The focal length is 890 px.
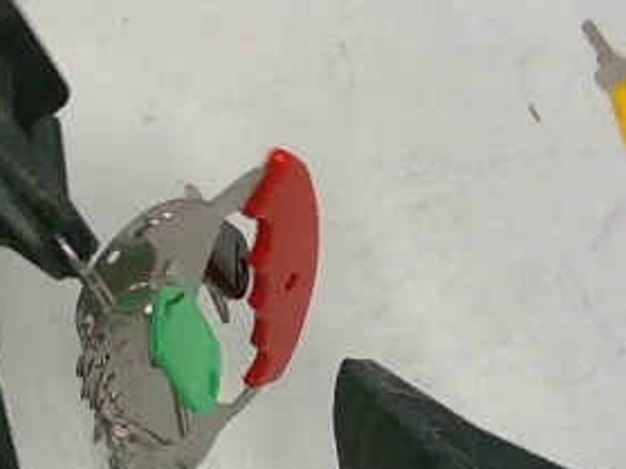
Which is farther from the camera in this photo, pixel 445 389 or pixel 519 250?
pixel 519 250

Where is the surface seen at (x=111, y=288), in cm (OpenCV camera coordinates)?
(-4.4, 1.2, 18.9)

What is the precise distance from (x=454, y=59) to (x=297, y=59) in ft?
0.313

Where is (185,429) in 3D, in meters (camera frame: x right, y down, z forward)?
(-0.032, 0.049, 0.221)

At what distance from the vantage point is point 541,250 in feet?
1.628

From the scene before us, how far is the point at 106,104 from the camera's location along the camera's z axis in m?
0.573

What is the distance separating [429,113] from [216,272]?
0.347m

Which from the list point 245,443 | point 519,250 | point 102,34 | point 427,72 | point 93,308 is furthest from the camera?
point 102,34

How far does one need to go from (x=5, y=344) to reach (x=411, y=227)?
0.805ft

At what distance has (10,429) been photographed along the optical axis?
48.0 cm

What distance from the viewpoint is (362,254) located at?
19.93 inches

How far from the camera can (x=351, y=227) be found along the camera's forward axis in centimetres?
51.4

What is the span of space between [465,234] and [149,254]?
13.21 inches

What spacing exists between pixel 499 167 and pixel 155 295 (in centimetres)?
36.2

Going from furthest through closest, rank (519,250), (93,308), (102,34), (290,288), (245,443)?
1. (102,34)
2. (519,250)
3. (245,443)
4. (290,288)
5. (93,308)

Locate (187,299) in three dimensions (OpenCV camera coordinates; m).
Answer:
(-0.028, 0.015, 0.199)

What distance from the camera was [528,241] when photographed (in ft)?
1.637

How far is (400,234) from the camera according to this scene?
0.509m

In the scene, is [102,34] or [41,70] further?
[102,34]

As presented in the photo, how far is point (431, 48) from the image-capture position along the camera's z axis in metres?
0.563

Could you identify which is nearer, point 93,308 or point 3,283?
point 93,308

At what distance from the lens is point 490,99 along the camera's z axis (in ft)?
1.776

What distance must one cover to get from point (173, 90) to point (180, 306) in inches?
15.57
